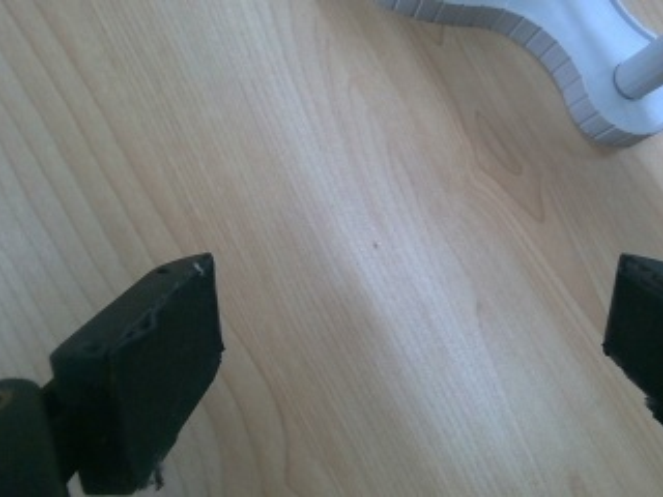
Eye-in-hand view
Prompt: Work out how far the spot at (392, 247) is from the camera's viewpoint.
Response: 20.0 cm

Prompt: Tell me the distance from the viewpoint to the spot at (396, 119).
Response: 20.8 cm

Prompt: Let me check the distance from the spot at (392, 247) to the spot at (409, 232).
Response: 1.0 cm

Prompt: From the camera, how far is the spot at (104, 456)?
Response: 6.7 cm

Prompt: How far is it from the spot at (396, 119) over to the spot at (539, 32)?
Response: 8.5 cm

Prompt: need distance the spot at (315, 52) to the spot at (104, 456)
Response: 18.7 cm

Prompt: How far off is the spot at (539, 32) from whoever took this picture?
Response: 21.1 cm

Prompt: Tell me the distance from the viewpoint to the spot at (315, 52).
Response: 20.8 cm

